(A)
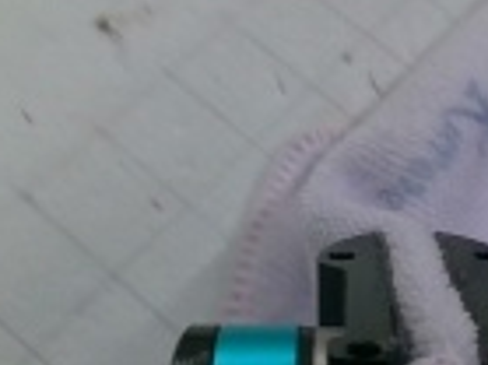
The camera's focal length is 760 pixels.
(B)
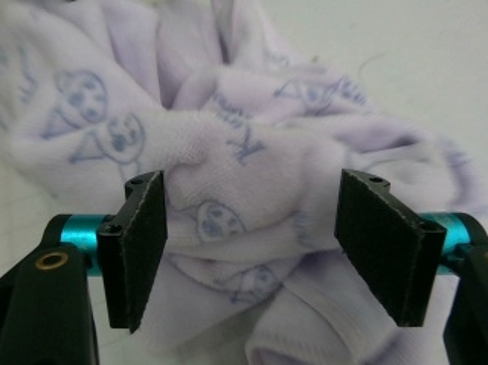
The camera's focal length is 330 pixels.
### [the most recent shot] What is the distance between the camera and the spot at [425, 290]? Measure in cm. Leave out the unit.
7.5

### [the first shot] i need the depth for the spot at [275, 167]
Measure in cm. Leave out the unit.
15.7

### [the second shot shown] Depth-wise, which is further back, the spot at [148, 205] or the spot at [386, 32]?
spot at [386, 32]

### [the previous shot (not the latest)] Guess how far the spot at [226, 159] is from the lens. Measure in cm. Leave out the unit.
15.7

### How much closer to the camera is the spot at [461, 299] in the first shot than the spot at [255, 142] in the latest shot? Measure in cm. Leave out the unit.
2.6

